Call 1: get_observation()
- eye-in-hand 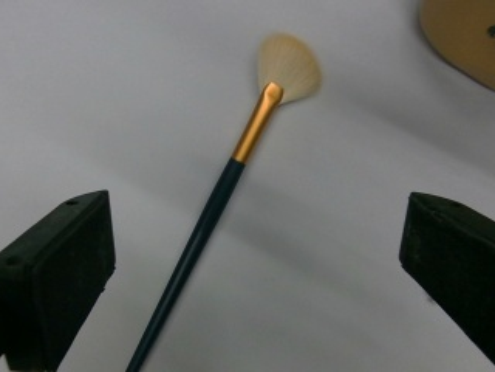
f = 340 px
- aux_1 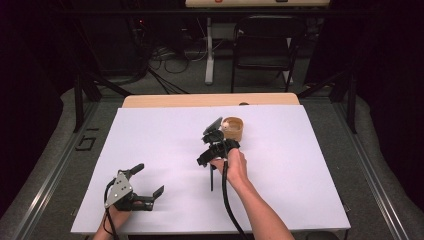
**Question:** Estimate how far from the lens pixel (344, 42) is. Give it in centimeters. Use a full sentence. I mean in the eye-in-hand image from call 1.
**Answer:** Measured from the camera, pixel (344, 42) is 14.3 cm away.

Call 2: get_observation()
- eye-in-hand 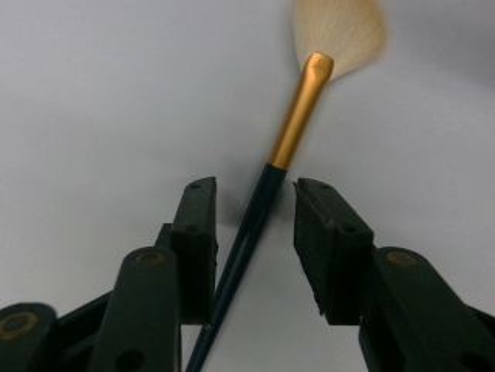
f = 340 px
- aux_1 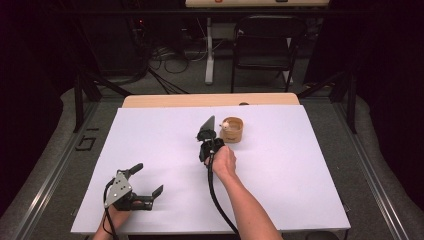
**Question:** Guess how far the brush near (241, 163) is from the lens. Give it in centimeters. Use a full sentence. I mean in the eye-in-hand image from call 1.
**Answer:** Relative to the camera, the brush near (241, 163) sits at a depth of 14.1 cm.

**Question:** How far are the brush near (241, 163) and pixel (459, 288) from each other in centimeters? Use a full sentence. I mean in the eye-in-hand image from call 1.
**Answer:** The Euclidean distance from the brush near (241, 163) to pixel (459, 288) measures 8.8 cm.

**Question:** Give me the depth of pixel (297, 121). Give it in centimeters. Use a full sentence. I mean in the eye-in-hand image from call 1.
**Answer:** The depth at pixel (297, 121) is 14.3 cm.

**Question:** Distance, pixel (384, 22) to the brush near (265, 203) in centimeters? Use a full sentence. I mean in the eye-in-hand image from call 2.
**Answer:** Measured in 3D, the distance from pixel (384, 22) to the brush near (265, 203) is 6.3 cm.

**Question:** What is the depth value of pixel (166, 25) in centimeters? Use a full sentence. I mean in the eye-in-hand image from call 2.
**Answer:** Pixel (166, 25) is at a depth of 9.9 cm.

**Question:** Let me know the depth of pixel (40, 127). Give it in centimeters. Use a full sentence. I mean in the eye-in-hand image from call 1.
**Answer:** Pixel (40, 127) appears at a camera distance of 14.0 cm.

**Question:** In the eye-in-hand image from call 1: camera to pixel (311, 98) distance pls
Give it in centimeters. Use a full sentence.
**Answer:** The z-distance from the camera to pixel (311, 98) is 14.3 cm.

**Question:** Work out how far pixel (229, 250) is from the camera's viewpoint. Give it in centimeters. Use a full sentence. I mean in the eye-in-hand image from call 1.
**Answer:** The camera is separated from pixel (229, 250) by 14.3 cm.

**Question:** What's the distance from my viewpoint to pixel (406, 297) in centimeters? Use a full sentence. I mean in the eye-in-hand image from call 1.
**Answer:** The distance between the camera and pixel (406, 297) comes out to 14.5 cm.

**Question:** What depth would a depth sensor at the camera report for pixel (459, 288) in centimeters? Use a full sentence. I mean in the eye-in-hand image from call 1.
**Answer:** Pixel (459, 288) has a depth from the camera of 7.6 cm.

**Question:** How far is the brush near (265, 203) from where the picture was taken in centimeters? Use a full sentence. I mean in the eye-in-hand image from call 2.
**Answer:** The depth at the brush near (265, 203) is 10.9 cm.

